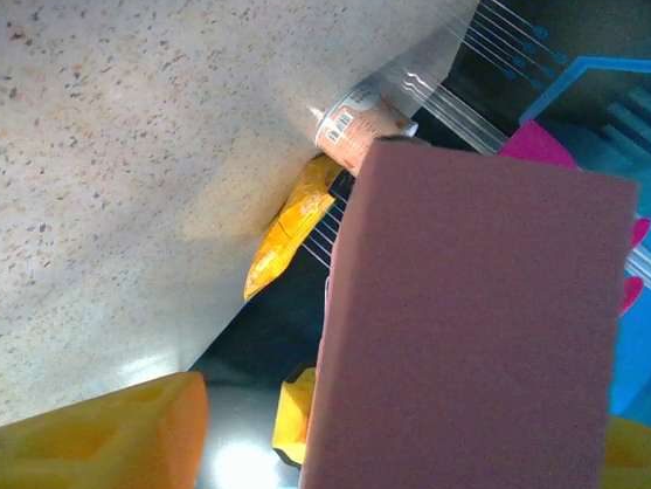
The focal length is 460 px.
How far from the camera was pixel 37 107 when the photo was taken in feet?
0.48

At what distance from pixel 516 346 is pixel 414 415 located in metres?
0.01

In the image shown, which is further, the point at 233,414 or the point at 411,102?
the point at 233,414

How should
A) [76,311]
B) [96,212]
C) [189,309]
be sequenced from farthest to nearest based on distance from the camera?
[189,309], [76,311], [96,212]

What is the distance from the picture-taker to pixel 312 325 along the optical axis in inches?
32.41

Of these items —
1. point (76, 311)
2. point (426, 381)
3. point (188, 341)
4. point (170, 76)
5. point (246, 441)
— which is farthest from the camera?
point (246, 441)

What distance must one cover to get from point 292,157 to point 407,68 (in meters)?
0.20

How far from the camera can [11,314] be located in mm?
219

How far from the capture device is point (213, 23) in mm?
186

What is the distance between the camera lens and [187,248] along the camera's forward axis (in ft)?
1.16

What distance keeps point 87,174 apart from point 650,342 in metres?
0.88

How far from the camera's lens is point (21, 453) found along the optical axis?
2.44 inches

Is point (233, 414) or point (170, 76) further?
point (233, 414)

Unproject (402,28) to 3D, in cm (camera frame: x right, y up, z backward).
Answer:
(6.8, 19.0, -39.4)

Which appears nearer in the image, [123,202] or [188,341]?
[123,202]

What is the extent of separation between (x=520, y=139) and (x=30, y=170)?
0.46 meters

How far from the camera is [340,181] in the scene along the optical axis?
1.815ft

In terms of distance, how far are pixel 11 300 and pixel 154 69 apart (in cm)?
12.8

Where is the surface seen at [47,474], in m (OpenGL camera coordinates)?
(-0.036, -0.029, -0.058)

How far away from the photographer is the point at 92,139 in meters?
0.18

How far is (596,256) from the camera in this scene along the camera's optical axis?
5.0 cm

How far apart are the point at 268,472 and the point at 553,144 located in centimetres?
68.9

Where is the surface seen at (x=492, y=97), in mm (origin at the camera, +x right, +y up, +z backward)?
(277, 243, -744)
